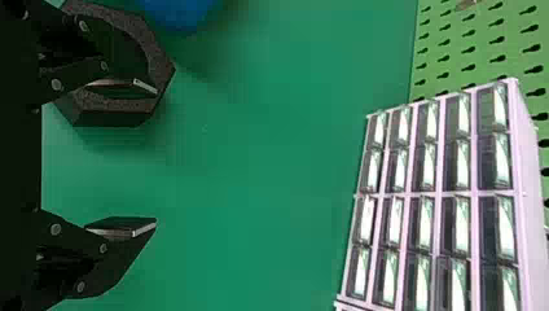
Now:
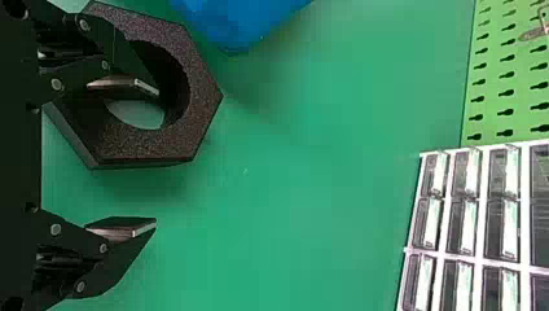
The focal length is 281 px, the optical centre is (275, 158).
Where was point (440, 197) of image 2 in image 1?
[381, 149]
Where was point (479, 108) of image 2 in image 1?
[423, 73]
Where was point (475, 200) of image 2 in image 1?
[406, 147]
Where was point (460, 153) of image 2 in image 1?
[397, 111]
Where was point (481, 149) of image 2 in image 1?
[411, 106]
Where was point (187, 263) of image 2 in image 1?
[159, 200]
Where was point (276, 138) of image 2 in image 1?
[228, 102]
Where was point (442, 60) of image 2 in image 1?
[386, 32]
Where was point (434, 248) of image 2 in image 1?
[375, 190]
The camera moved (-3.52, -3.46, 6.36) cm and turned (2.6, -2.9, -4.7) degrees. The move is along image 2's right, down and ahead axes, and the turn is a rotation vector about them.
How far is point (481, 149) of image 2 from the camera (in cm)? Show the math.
Match in image 1: (411, 106)
Lens distortion: small
Corrected for the turn = (411, 106) rotated by (-2.6, 2.9, 4.7) degrees = (431, 130)
Shift in x = 431 - 481 = -50 px
Pixels from centre = 431 - 275 = 156 px
Depth = (focal length · move right - pixels from centre · move ahead) / shift = (281 · (-3.52) - 156 · 6.36) / (-50) = (-989.12 - 992.16) / (-50) = -1981.28 / (-50) = 39.6 cm
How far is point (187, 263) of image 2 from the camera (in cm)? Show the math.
Match in image 1: (159, 200)
Lens distortion: small
Corrected for the turn = (159, 200) rotated by (-2.6, 2.9, 4.7) degrees = (171, 203)
Shift in y = 203 - 263 = -60 px
Pixels from centre = 203 - 158 = 45 px
Depth = (focal length · move down - pixels from centre · move ahead) / shift = (281 · (-3.46) - 45 · 6.36) / (-60) = (-972.26 - 286.2) / (-60) = -1258.46 / (-60) = 21.0 cm
